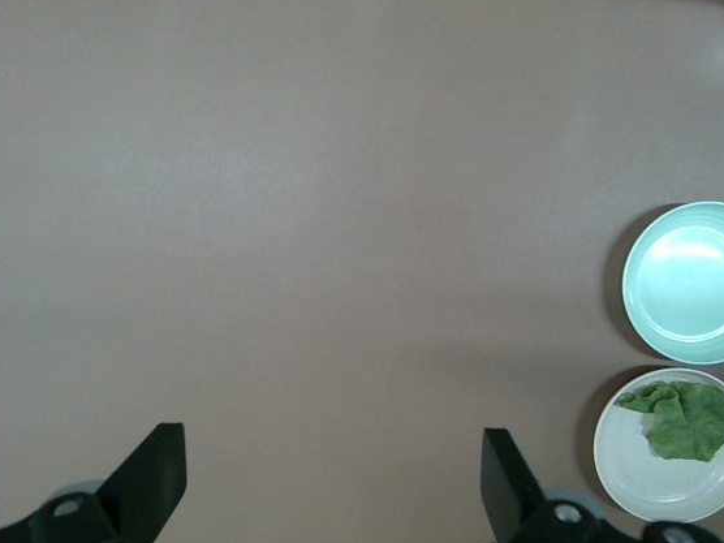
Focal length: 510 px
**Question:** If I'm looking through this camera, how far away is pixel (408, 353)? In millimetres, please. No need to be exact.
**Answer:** Approx. 640 millimetres.

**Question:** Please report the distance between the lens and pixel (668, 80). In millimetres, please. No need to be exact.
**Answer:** Approx. 606 millimetres.

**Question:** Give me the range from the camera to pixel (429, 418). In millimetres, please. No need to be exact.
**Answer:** Approx. 645 millimetres.

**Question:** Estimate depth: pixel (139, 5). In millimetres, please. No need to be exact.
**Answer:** Approx. 613 millimetres.

